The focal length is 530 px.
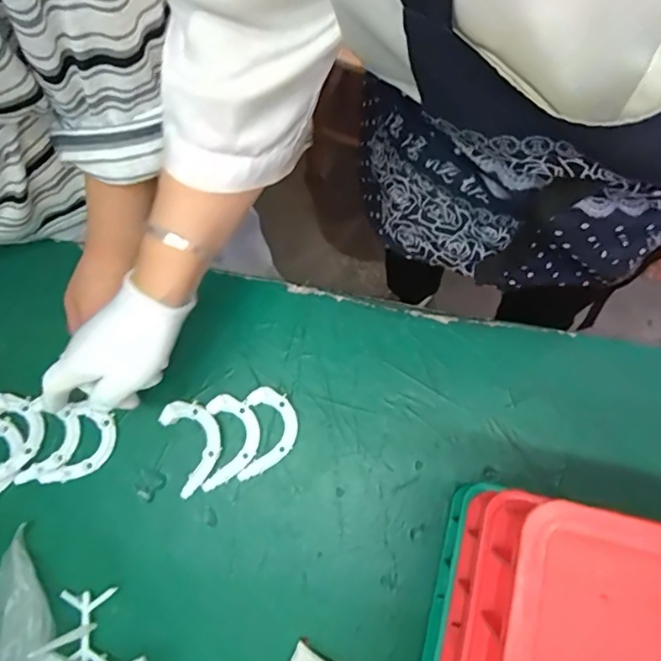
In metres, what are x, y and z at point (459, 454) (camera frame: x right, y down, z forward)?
(0.119, 0.114, 0.486)

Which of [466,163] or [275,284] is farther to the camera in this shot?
[275,284]

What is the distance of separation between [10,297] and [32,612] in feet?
0.98

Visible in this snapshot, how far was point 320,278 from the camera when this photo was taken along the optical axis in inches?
52.70

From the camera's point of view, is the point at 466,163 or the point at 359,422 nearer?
the point at 466,163

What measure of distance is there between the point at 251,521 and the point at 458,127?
37.3 cm

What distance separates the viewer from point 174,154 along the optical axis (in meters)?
0.34

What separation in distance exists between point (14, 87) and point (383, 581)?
0.46 metres

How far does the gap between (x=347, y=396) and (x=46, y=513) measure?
0.29 m

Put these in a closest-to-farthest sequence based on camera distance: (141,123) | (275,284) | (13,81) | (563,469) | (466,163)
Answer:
(13,81)
(141,123)
(466,163)
(563,469)
(275,284)

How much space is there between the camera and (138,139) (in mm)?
366

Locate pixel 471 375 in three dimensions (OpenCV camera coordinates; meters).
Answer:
(0.135, 0.043, 0.505)

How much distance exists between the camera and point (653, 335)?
1260 mm

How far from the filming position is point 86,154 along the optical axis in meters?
0.37

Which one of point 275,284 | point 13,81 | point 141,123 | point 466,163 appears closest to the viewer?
point 13,81

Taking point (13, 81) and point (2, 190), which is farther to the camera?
point (2, 190)

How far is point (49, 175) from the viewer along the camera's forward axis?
447 millimetres

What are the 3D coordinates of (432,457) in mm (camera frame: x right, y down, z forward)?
(94, 116, 486)

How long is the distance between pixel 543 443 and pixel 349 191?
0.96m

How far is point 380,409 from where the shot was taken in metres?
0.50

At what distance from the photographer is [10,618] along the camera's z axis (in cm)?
43.8

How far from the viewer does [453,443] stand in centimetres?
48.8

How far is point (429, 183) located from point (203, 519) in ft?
1.20
